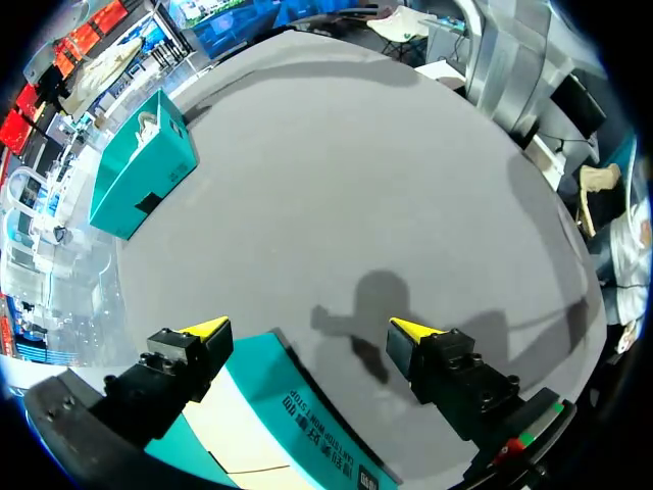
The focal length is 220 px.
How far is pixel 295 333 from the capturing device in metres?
0.283

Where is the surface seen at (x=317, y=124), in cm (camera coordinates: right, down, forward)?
(-0.4, -23.9, 38.3)

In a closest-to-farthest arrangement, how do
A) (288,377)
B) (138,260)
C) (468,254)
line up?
(288,377)
(468,254)
(138,260)

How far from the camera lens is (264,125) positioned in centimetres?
41.2

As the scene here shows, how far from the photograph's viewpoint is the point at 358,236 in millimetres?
305

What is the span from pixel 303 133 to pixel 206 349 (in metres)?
0.404

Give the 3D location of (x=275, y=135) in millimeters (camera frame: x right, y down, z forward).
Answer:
(-89, -222, 395)

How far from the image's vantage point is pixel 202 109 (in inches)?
19.87

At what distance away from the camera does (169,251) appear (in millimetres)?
367

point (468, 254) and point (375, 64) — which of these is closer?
point (468, 254)

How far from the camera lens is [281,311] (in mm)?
295

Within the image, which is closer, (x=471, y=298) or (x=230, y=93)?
(x=471, y=298)

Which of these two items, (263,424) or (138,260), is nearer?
(263,424)

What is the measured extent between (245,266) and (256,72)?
2.044 feet

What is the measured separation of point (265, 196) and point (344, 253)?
166 mm

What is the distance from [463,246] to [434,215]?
6.6cm

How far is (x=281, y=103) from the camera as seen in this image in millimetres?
427

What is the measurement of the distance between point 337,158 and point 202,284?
31.8 cm

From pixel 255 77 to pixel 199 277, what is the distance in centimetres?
60.3

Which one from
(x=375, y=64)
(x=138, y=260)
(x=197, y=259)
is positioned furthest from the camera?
(x=375, y=64)

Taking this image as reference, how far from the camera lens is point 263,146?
391 mm

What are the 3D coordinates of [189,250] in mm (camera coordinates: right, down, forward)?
(-247, 12, 356)

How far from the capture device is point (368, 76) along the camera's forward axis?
41.0 centimetres
